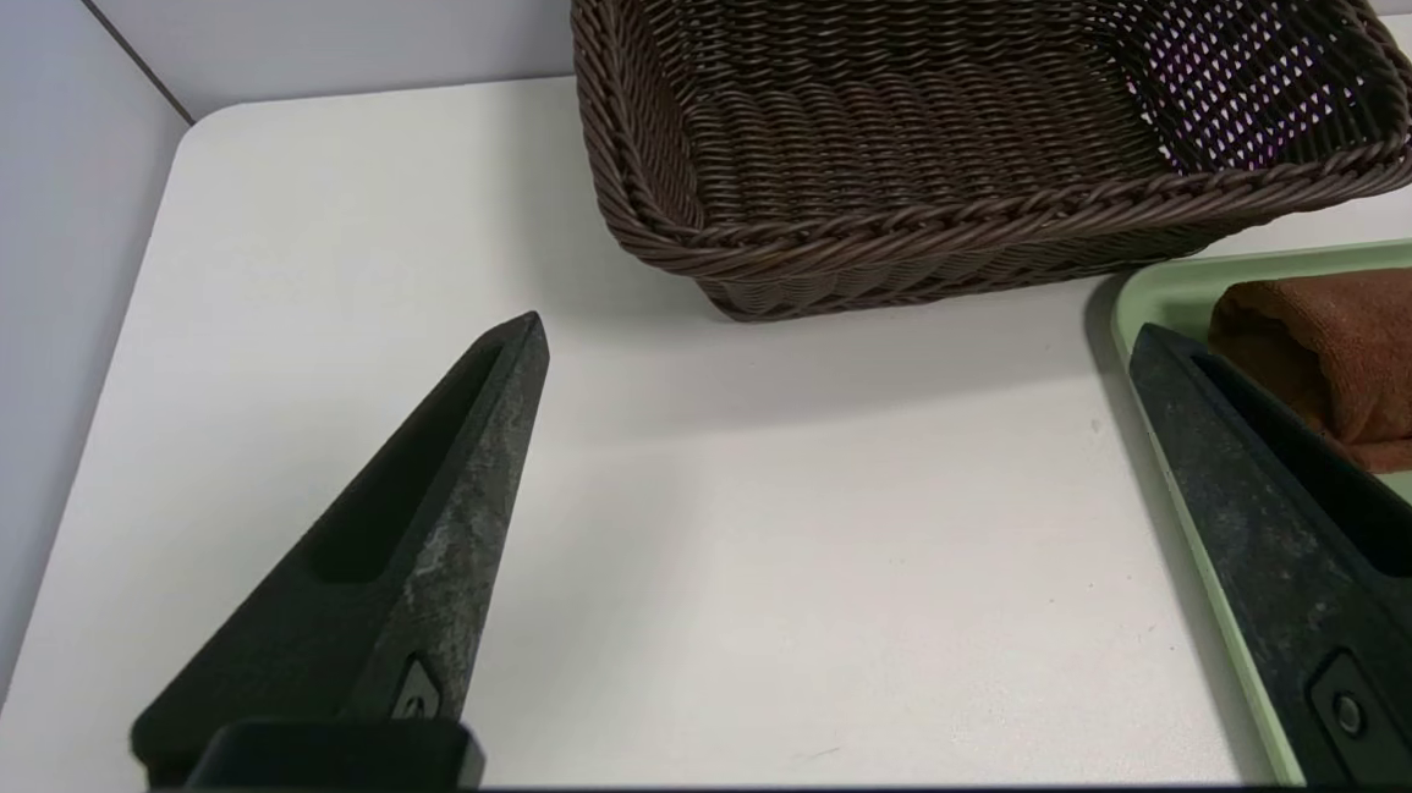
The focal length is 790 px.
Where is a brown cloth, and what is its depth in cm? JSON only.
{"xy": [1405, 356], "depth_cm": 27.1}
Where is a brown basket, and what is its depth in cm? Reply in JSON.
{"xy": [921, 111], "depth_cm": 39.1}
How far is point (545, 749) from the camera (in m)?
0.264
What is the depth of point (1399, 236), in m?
0.370
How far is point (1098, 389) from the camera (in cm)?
33.2
